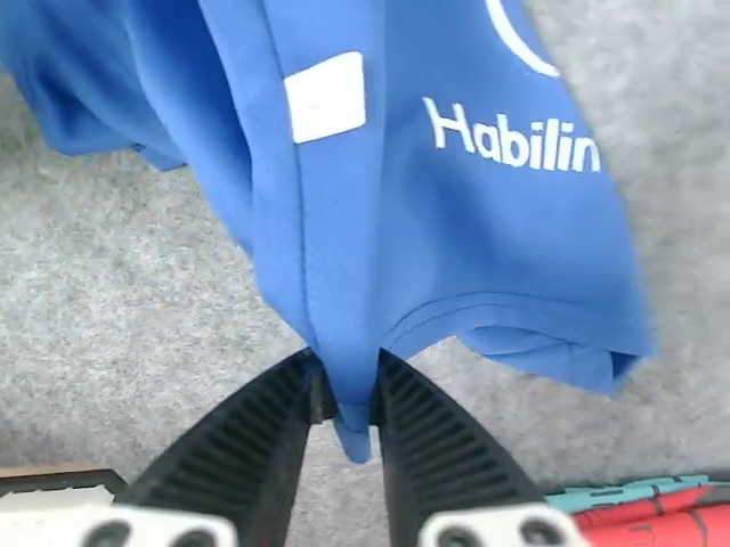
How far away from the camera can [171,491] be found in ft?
0.26

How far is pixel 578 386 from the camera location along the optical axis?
0.790ft

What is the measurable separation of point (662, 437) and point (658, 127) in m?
0.16

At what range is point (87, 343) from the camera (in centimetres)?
23.7

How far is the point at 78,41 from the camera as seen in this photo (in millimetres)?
173

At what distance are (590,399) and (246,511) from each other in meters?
0.23

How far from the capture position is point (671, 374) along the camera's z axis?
262 millimetres

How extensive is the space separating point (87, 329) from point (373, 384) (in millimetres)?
172

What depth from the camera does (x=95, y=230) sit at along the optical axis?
219mm

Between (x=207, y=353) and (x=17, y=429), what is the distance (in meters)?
0.10

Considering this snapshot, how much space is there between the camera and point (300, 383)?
0.375 ft

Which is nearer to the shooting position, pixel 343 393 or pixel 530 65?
pixel 343 393

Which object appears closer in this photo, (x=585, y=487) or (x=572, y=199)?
(x=572, y=199)

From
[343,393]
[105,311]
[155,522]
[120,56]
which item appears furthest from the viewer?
[105,311]

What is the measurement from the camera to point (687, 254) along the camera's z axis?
0.788ft

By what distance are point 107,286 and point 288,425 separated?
16.4 cm

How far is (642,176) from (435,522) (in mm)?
202

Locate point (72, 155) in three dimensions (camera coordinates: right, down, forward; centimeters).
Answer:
(-12.2, -4.8, 20.8)

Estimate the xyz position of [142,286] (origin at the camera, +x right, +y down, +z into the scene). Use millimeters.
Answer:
(-104, 6, 229)

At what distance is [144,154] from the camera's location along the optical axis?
0.681 ft

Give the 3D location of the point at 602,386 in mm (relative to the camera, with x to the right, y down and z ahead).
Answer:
(106, 53, 242)

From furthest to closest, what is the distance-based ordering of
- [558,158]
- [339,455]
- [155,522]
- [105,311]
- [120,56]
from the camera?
[339,455], [105,311], [558,158], [120,56], [155,522]

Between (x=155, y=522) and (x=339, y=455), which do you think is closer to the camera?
(x=155, y=522)
